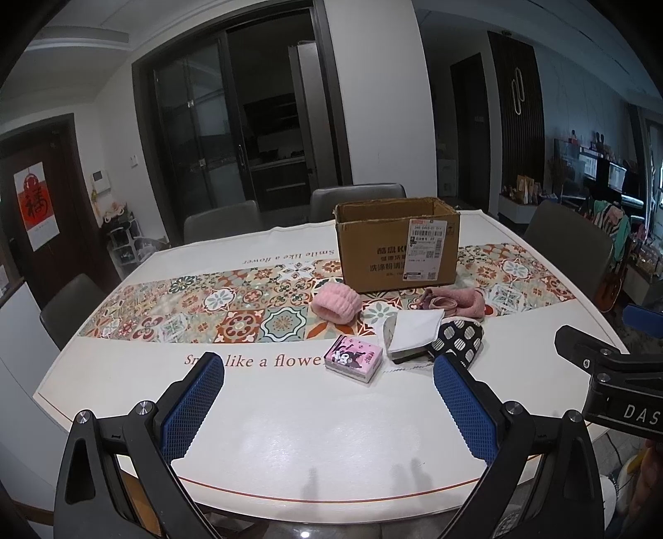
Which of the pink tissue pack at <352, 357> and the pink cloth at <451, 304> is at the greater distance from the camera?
I'd go with the pink cloth.
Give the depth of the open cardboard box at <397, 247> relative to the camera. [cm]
About 45.3 cm.
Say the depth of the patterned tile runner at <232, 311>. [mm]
525 mm from the camera.
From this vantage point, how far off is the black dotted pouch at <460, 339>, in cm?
That's 32.7 cm.
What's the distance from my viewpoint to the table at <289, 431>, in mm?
Depth: 285 mm.
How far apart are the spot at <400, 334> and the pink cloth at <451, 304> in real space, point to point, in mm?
They're about 119 mm apart.
